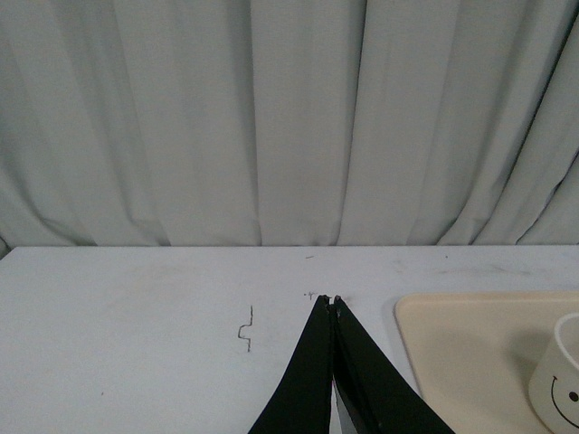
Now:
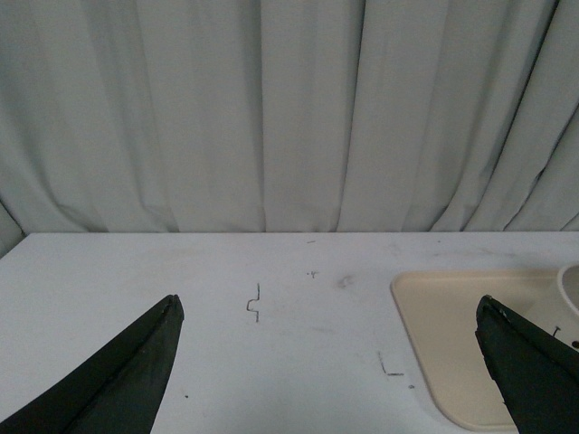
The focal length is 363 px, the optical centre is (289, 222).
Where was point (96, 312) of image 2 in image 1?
[77, 338]
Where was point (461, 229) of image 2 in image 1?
[471, 242]
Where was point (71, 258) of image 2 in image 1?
[55, 275]
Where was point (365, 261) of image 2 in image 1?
[366, 280]
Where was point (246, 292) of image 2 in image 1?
[238, 316]
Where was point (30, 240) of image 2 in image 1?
[13, 256]
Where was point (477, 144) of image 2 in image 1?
[489, 154]
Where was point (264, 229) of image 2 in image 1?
[260, 242]
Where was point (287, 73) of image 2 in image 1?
[280, 80]
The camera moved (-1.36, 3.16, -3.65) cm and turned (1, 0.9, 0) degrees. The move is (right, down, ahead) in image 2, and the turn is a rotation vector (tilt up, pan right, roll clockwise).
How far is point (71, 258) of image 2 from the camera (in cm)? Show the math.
Match in image 1: (55, 275)
Lens distortion: small
With the camera's turn undone = (55, 275) rotated by (-1, -0.9, 0) degrees = (46, 282)
Disparity in x = 46 - 71 = -25 px
Pixels from centre = 46 - 289 = -243 px
Depth = (focal length * move right - pixels from centre * move ahead) / disparity = (363 * (-1.36) - (-243) * (-3.65)) / (-25) = (-493.68 - 886.95) / (-25) = -1380.63 / (-25) = 55.2 cm
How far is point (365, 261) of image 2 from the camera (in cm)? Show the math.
Match in image 1: (366, 280)
Lens distortion: small
With the camera's turn undone = (366, 280) rotated by (-1, -0.9, 0) degrees = (360, 286)
Disparity in y = 286 - 261 = 25 px
Pixels from centre = 286 - 222 = 64 px
Depth = (focal length * move down - pixels from centre * move ahead) / disparity = (363 * 3.16 - 64 * (-3.65)) / 25 = (1147.08 - (-233.6)) / 25 = 1380.68 / 25 = 55.2 cm
